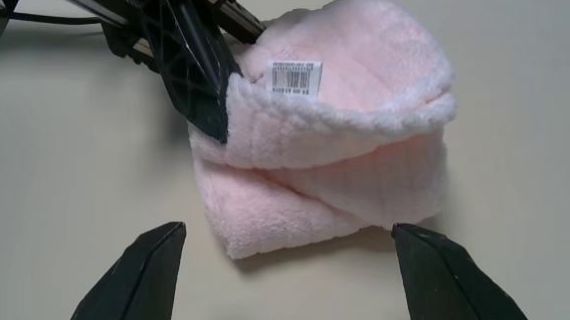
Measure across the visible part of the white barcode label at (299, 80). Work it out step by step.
Real span ≈ 2.1 cm
Opposite edges: (271, 80), (320, 80)
Span in pixels = 320 - 271 = 49 px
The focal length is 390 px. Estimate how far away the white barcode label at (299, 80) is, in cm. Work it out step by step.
Distance = focal length · real span / span in pixels = 390 · 2.1 / 49 = 16.7 cm
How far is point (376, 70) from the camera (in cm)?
15.9
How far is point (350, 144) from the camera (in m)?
0.143
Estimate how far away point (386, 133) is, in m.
0.135
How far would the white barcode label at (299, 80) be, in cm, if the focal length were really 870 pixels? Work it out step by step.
Distance = focal length · real span / span in pixels = 870 · 2.1 / 49 = 37.3 cm
